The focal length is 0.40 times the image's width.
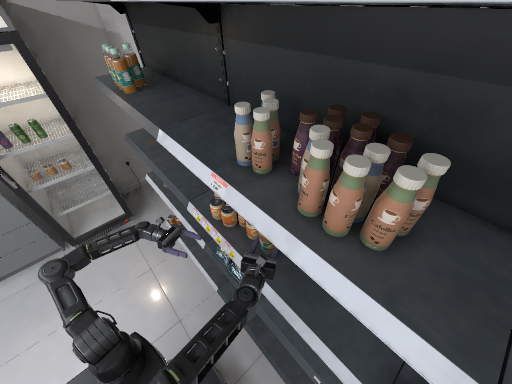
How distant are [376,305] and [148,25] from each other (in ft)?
5.263

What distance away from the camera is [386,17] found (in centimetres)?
42.7

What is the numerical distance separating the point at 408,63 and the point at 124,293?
7.854 ft

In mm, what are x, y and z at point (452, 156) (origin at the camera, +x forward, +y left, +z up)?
(452, -409, 74)

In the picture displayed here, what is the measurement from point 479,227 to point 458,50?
13.64 inches

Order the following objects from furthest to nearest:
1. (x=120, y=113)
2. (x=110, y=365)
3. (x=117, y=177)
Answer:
(x=117, y=177), (x=120, y=113), (x=110, y=365)

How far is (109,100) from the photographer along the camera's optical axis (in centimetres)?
228.3

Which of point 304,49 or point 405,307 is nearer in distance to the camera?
point 405,307

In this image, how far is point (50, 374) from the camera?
5.009 feet

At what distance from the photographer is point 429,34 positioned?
393 mm

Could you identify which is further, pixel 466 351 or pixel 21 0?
pixel 21 0

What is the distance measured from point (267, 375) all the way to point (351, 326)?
3.883 ft

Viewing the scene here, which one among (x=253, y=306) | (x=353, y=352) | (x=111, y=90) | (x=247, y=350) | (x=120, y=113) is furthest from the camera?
(x=120, y=113)

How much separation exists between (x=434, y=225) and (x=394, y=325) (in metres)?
0.245

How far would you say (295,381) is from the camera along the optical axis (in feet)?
4.496

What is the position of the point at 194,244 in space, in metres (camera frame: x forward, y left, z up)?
(2.138, 0.606, -0.517)

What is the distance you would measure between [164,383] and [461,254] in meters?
0.599

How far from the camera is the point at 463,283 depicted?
1.208 ft

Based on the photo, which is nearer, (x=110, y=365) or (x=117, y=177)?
(x=110, y=365)

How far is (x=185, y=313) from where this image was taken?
5.877ft

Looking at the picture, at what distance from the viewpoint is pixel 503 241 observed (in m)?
0.425

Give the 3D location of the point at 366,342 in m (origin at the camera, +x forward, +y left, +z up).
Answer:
(0.648, -0.330, -0.449)

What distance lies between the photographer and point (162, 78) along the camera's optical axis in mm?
1315
